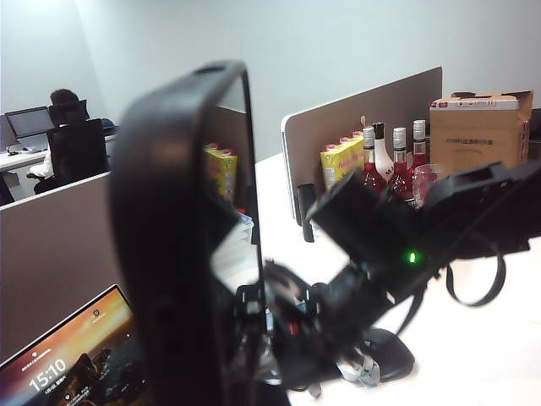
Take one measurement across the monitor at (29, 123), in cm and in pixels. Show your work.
True size ≈ 23.3 cm
Edges: (27, 109), (32, 134)
Apparent size = √((32 - 27)² + (134 - 109)²) = 25 px
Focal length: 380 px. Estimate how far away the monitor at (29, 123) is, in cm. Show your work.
Depth = focal length × true size / apparent size = 380 × 23.3 / 25 = 354.2 cm
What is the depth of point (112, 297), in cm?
60.7
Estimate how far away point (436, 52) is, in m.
2.021
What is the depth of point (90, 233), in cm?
65.1
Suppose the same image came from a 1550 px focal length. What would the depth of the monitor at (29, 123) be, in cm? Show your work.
Depth = focal length × true size / apparent size = 1550 × 23.3 / 25 = 1444.6 cm
